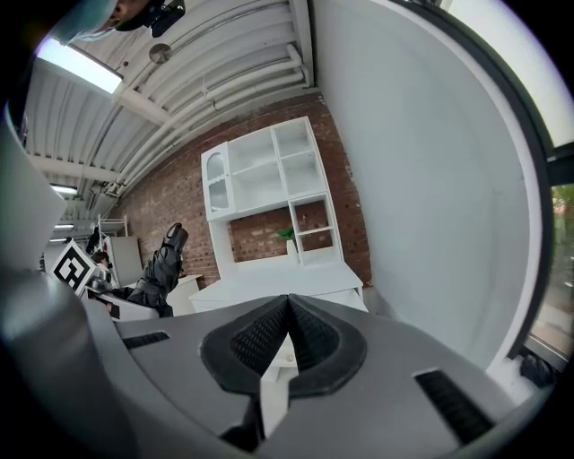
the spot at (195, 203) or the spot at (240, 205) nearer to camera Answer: the spot at (240, 205)
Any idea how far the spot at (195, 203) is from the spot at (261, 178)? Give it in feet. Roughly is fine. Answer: approx. 3 feet
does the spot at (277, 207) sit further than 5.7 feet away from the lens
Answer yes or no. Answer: no
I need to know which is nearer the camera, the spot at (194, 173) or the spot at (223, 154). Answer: the spot at (223, 154)
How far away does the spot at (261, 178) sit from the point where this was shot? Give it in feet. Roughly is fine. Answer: approx. 4 feet
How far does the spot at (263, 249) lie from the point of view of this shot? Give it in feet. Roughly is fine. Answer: approx. 4 feet
